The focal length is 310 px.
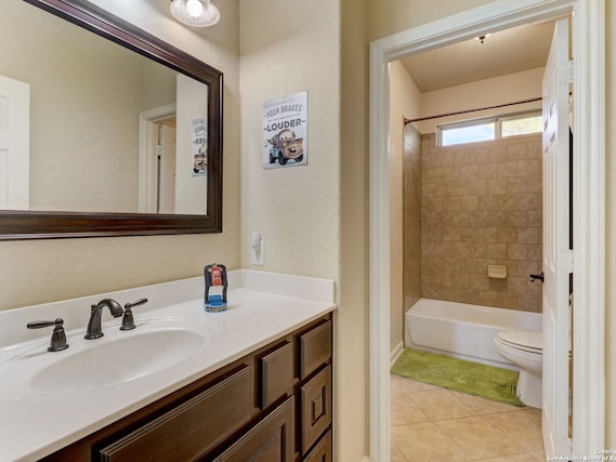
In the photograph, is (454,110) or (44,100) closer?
(44,100)

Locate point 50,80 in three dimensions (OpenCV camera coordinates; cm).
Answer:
(-82, -48, 93)

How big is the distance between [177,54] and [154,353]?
47.1 inches

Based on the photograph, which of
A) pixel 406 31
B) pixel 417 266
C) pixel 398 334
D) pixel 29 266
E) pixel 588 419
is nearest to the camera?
pixel 29 266

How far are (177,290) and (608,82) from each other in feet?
6.06

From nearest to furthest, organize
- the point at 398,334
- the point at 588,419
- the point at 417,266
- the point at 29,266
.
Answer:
1. the point at 29,266
2. the point at 588,419
3. the point at 398,334
4. the point at 417,266

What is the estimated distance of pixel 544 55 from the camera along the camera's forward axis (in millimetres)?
2725

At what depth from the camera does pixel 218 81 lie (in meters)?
1.47

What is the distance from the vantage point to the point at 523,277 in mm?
3087

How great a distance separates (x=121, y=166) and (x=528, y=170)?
343 centimetres

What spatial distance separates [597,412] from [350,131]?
1441mm

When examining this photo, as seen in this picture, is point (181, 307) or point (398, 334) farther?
point (398, 334)

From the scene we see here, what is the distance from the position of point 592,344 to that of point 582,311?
12cm

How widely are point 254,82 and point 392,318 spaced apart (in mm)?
2157

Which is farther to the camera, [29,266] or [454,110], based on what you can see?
[454,110]

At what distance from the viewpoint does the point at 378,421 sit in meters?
1.51

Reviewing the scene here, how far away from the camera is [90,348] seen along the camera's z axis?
0.84m

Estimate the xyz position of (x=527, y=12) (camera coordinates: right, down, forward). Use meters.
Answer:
(0.87, -0.87, 1.27)

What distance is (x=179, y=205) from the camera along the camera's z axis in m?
1.32

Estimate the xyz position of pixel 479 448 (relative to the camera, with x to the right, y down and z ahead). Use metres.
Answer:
(0.91, 1.16, 1.68)

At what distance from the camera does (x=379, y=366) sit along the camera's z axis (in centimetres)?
151

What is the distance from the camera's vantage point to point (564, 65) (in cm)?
127

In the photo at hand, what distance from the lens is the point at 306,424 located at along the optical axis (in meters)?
1.11
